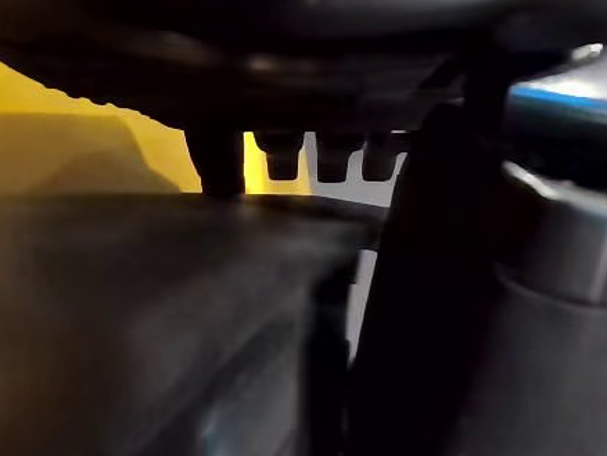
> Find the distance between point (308, 334) and the camera.
1) 4.6 centimetres
2) 8.8 centimetres
2
> From where this photo was taken, how far away is point (233, 449)?
1) 11.6 centimetres
2) 26.7 centimetres
3) 7.7 centimetres
4) 17.6 centimetres
3
> What's the camera's distance to point (119, 330)?
1) 3.1 centimetres
2) 7.7 centimetres
3) 4.9 centimetres
2
> is point (126, 395) more distant from the lens than point (71, 226)
1) No
2) Yes
1
> When you look at this picture and think about how far things are from the camera, which would you say is nearer, point (428, 99) or point (130, 251)?
1) point (428, 99)
2) point (130, 251)
1
